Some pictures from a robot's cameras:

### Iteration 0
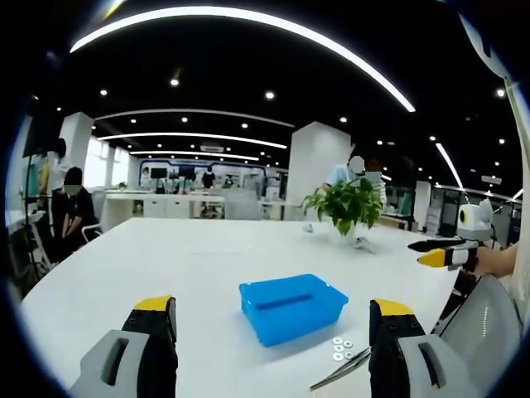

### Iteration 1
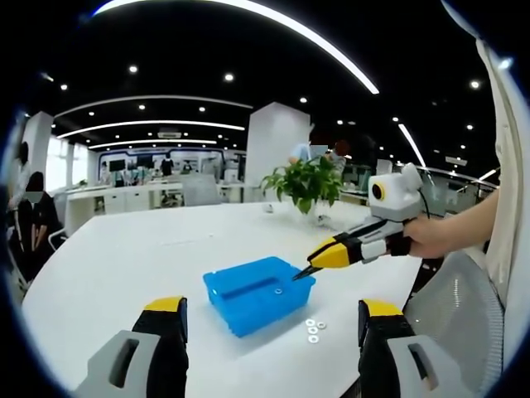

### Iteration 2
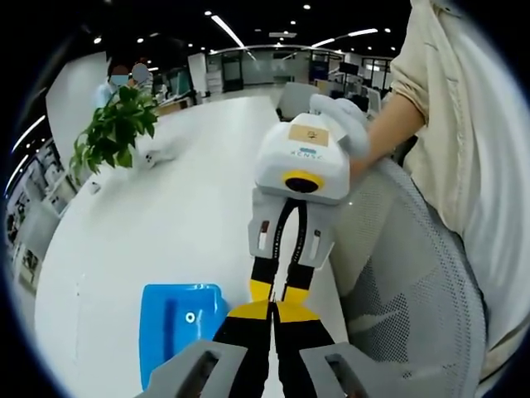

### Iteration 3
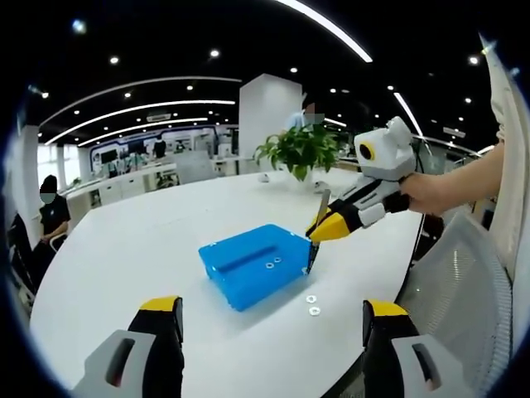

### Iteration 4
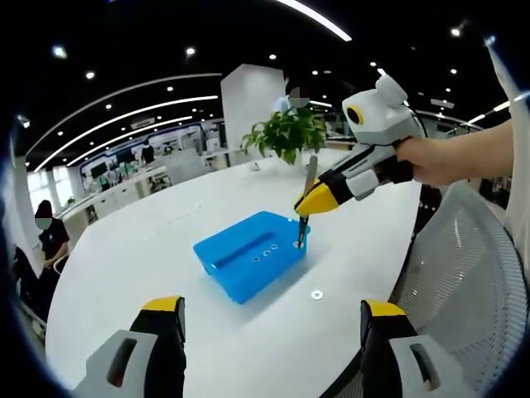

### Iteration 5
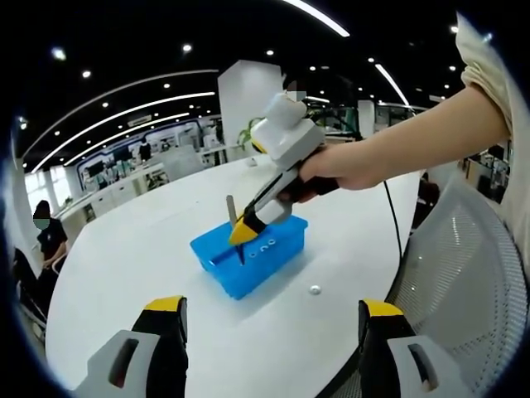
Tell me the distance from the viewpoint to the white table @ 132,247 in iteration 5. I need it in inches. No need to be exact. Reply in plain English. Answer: That's 14 inches.
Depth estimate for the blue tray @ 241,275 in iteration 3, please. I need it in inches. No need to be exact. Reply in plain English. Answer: That's 12 inches.
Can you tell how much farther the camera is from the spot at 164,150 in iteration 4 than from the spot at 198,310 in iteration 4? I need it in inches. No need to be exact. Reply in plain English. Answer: That's about 156 inches.
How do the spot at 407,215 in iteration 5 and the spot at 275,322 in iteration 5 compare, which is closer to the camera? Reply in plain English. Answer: That's the spot at 275,322 in iteration 5.
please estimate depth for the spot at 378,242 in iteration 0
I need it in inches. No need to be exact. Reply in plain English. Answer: Estimated at 35 inches.
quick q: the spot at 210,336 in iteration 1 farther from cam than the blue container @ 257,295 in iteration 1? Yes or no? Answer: No
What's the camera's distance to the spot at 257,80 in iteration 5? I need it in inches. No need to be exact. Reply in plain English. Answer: About 95 inches from the camera.
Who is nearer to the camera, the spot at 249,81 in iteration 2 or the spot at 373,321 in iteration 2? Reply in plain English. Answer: the spot at 373,321 in iteration 2
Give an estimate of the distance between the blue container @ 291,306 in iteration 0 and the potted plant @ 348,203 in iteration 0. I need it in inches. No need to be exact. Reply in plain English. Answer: I get 21 inches.
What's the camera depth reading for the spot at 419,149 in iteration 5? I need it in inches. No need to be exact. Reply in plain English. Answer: It's about 5 inches away.
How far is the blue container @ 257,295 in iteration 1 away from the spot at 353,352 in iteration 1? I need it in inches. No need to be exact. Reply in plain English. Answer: They're about 8 inches apart.
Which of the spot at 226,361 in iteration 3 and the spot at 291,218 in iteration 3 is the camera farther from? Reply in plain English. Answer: Probably the spot at 291,218 in iteration 3.
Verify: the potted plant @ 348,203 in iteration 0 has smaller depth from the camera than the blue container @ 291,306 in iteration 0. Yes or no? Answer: No
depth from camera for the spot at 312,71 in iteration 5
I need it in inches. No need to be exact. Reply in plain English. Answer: Roughly 114 inches.
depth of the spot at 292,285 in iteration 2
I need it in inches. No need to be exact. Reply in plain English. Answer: Close to 6 inches.
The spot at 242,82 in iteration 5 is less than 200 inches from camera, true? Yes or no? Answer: Yes
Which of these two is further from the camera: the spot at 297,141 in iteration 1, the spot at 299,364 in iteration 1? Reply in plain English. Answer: It would be the spot at 297,141 in iteration 1.
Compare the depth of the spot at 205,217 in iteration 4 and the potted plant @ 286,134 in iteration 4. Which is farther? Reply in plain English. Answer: The farther one is the potted plant @ 286,134 in iteration 4.
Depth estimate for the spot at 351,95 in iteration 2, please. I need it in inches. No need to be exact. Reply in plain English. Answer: Depth: 129 inches.
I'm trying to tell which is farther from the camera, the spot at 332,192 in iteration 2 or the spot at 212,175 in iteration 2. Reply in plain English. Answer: It would be the spot at 212,175 in iteration 2.
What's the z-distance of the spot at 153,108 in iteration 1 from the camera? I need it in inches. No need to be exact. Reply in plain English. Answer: Depth: 115 inches.
